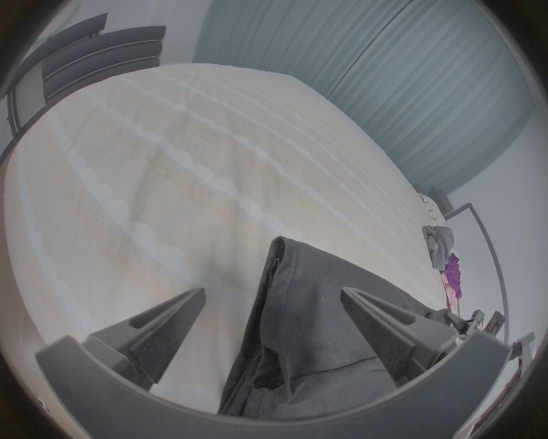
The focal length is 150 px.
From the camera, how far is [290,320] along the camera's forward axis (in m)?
0.098

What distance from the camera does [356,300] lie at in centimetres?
7.3

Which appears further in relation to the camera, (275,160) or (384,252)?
(384,252)

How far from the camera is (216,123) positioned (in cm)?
17.8

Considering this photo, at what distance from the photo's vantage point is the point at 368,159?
1.464ft

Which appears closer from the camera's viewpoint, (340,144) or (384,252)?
(384,252)

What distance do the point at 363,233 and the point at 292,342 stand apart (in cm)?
19.6

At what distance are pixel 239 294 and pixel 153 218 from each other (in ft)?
0.288

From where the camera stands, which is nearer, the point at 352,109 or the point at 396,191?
the point at 396,191

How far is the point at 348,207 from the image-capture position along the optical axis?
227mm

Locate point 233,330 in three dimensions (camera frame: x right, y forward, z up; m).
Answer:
(-0.028, 0.088, -0.078)

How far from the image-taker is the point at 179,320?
0.198 ft

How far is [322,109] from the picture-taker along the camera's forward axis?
53.8 cm

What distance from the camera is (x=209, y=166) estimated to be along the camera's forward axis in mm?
140

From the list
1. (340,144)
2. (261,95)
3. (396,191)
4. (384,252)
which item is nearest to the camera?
(384,252)

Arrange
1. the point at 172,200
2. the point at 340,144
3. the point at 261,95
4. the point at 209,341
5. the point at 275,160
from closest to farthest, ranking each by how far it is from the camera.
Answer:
the point at 209,341 → the point at 172,200 → the point at 275,160 → the point at 261,95 → the point at 340,144

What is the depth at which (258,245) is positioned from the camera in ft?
0.422

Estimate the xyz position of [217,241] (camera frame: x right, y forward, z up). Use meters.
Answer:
(-0.044, 0.113, -0.016)

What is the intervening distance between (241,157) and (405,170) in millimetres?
1792

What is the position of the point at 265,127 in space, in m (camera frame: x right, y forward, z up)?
(-0.013, 0.226, 0.157)

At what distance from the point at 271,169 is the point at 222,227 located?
0.335ft

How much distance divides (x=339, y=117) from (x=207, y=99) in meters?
0.695

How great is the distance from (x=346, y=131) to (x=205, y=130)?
1.833 ft
